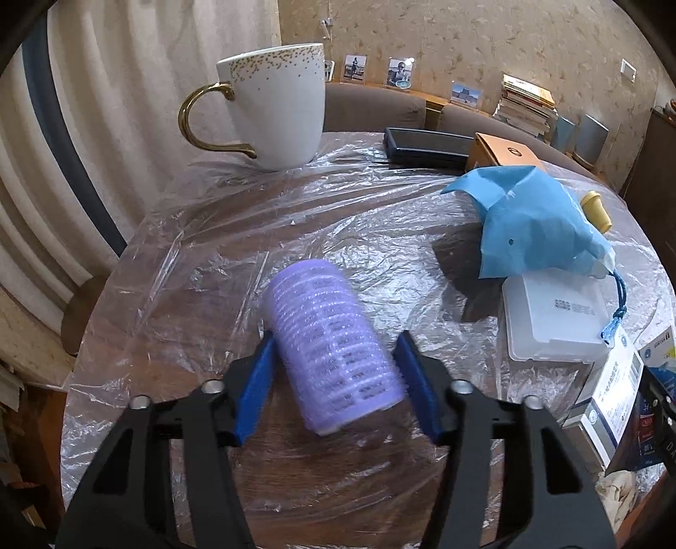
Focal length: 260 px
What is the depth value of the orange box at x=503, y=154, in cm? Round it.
15 cm.

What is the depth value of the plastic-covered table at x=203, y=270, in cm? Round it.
15 cm.

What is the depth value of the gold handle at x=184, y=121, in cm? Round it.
14 cm.

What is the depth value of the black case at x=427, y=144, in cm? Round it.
22 cm.

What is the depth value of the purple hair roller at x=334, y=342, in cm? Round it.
10 cm.

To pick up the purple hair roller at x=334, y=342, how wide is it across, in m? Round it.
Best guess: 0.04 m.

